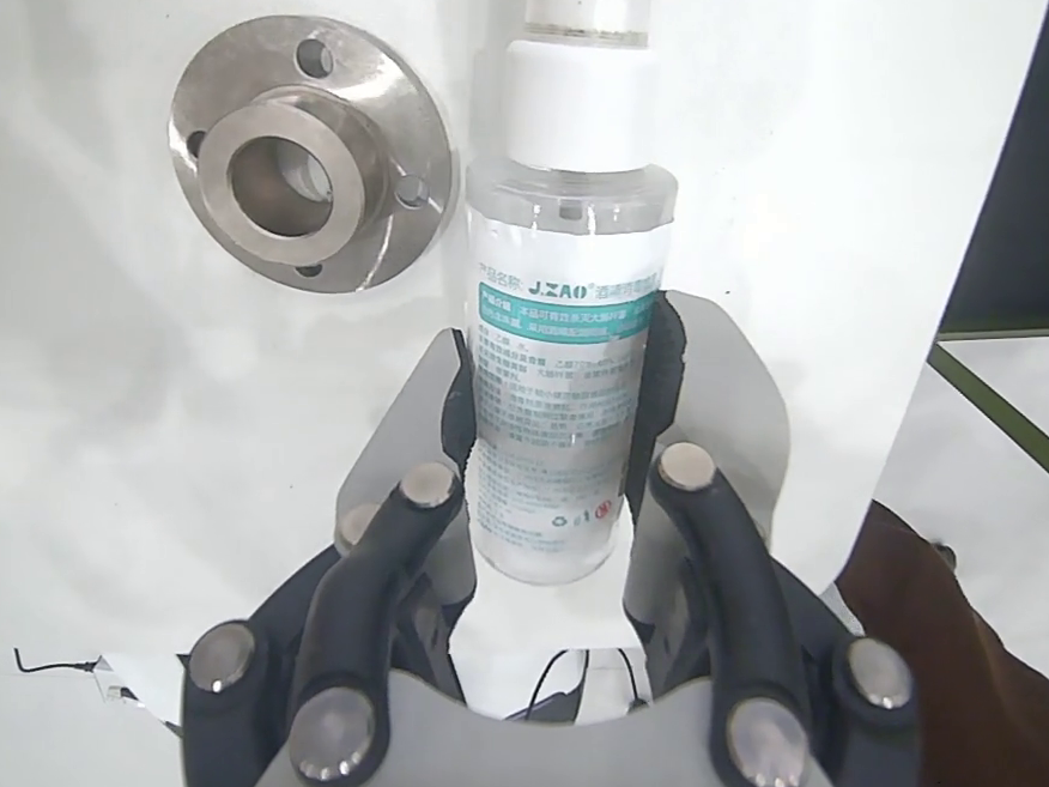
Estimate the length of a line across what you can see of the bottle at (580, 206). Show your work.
Real span ~ 3.6 cm
Opposite edges: (468, 190), (671, 220)
Apparent span = sqrt((671 - 468)**2 + (220 - 190)**2) = 205 px
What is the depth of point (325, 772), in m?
0.052
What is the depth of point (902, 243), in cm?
13.4
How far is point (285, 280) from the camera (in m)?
0.128
